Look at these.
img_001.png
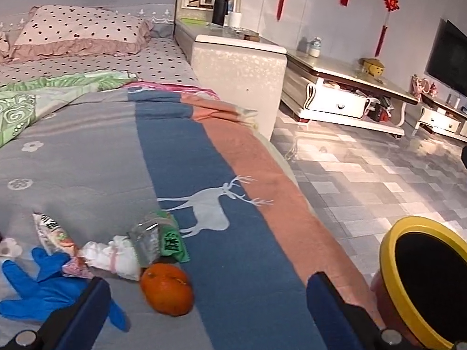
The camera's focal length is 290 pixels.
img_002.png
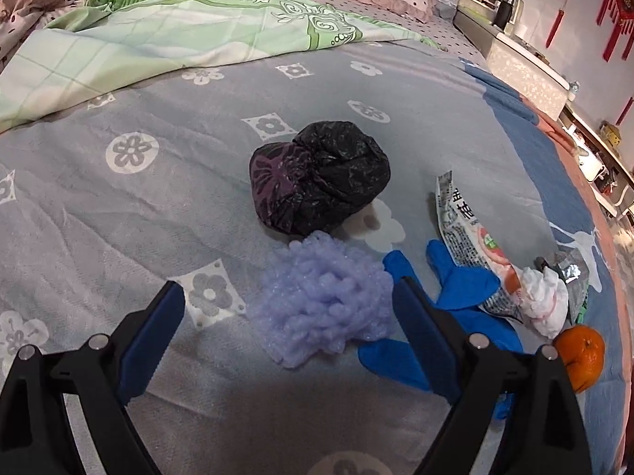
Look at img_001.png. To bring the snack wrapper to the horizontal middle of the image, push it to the right.
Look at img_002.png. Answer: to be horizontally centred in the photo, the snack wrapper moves left.
